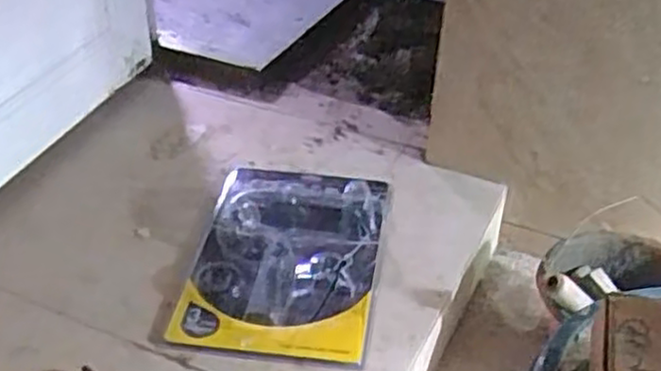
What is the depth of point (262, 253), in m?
1.089
